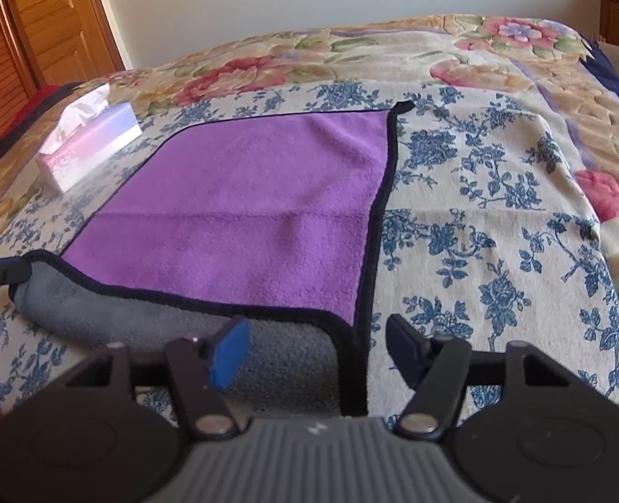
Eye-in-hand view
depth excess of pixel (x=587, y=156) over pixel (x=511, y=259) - 3.2 inches.
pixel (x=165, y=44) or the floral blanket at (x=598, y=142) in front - The floral blanket at (x=598, y=142).
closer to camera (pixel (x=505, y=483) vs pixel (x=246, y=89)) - Pixel (x=505, y=483).
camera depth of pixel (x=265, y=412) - 5.4 inches.
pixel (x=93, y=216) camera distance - 11.3 inches.
